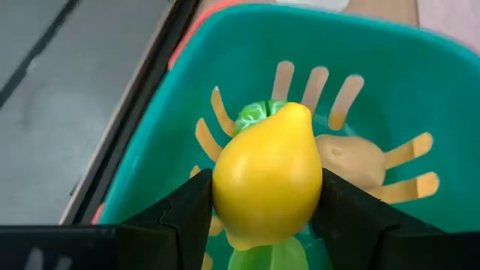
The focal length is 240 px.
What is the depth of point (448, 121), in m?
0.135
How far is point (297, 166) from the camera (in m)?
0.084
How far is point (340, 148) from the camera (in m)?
0.168
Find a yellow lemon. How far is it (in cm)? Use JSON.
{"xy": [267, 172], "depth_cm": 8.3}
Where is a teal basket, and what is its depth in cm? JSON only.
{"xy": [417, 98], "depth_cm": 15.5}
